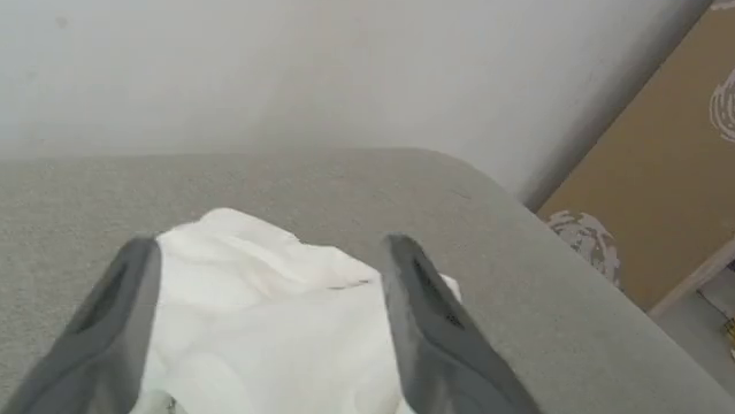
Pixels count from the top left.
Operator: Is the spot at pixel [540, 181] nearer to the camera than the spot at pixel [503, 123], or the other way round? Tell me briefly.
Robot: The spot at pixel [503, 123] is nearer the lens.
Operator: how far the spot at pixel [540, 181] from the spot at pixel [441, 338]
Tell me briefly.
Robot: approx 42.9 inches
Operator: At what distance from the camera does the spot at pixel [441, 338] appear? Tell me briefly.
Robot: The spot at pixel [441, 338] sits about 3.2 inches away.
